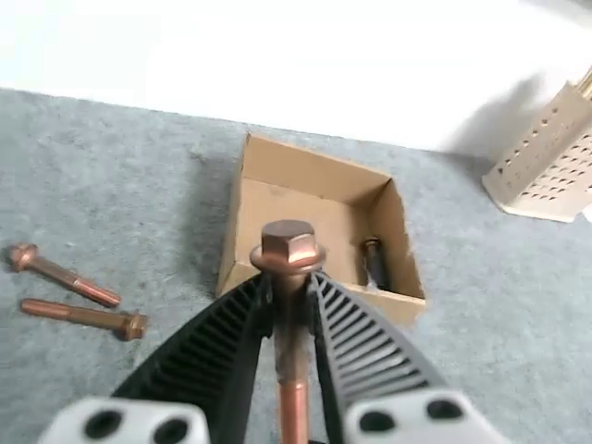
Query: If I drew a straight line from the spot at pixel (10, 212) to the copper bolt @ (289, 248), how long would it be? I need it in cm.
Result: The distance separating the spot at pixel (10, 212) and the copper bolt @ (289, 248) is roughly 29.5 centimeters.
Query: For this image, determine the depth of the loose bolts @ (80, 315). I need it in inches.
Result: Seen from the camera, the loose bolts @ (80, 315) lies at a depth of 10.8 inches.
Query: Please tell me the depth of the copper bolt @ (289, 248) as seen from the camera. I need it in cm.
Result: The copper bolt @ (289, 248) sits 10.8 centimeters from the camera.
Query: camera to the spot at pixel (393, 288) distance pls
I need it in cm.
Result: The estimated depth of the spot at pixel (393, 288) from the camera is 37.4 centimeters.
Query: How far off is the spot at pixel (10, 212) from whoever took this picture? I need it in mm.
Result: Along the camera's viewing axis, the spot at pixel (10, 212) is 313 millimeters out.
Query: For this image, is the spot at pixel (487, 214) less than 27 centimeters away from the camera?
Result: Nope
